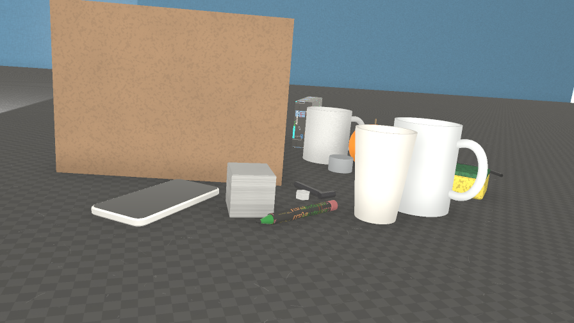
Find the difference in distance from the camera, the cylinder located at (340,163) versus the marker located at (298,213). In inches, please.
8.9 in
Find the difference in distance from the camera, the hex key located at (314,191) versus the surface at (88,238). In inches, please.
6.9 in
Find the difference in distance from the camera, the surface at (238,129) versus the surface at (427,143). In inches, please.
3.2 in
Find the difference in distance from the camera, the surface at (302,99) versus the surface at (491,265). In inches, please.
20.5 in
Is the surface at (378,304) more than 20 in from where the picture was taken? Reply YES or NO.
NO
Where along the depth axis is the surface at (239,282), counting from the camera in inches?
12.8 in
The marker located at (298,213) from the hex key located at (314,191), distance in inches?
3.8 in
